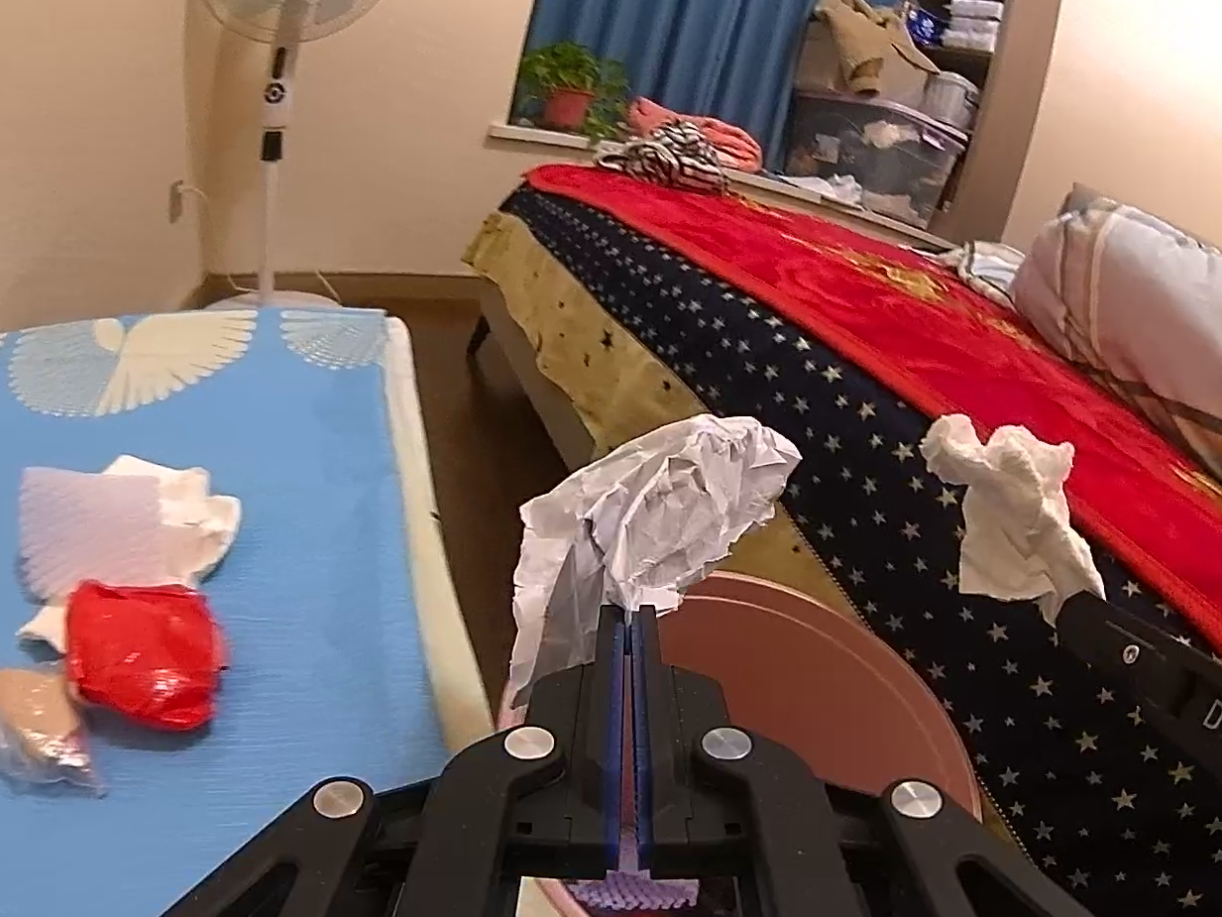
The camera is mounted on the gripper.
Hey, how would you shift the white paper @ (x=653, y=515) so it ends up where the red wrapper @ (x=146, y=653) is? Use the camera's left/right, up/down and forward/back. 192 millimetres to the left, 61 millimetres down, 42 millimetres forward
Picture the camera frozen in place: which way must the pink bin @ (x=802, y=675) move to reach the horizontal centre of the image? left
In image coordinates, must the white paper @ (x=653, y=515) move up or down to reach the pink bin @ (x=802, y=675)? down
